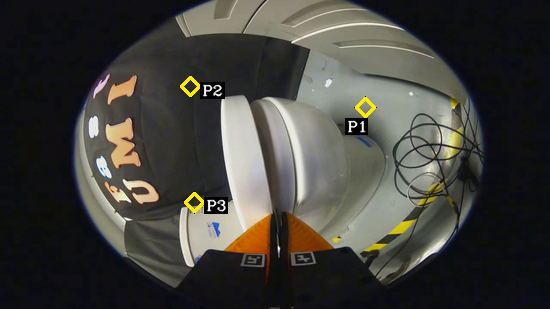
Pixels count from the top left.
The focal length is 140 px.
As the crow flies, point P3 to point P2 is 134 centimetres.
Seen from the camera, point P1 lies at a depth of 47 centimetres.
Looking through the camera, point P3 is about 126 centimetres away.
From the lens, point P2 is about 71 centimetres away.
